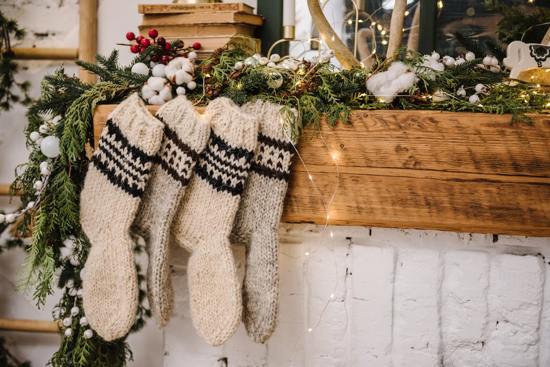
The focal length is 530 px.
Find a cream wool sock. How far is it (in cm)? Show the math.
Position in the image: (216, 221)
Endpoints: (207, 341), (226, 99)
Apparent size = sqrt((226 - 207)^2 + (341 - 99)^2) = 243 px
Real size ≈ 39.4 cm
Distance from the camera = focal length * real size / apparent size = 530 * 39.4 / 243 = 85.9 cm
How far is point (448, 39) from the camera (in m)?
1.11
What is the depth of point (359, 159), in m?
0.87
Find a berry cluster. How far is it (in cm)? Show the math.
Position in the image: (162, 47)
Endpoints: (126, 38), (195, 53)
Apparent size = sqrt((195 - 126)^2 + (53 - 38)^2) = 71 px
Real size ≈ 12.9 cm
Distance from the camera = focal length * real size / apparent size = 530 * 12.9 / 71 = 96.3 cm
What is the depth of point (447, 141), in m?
0.84
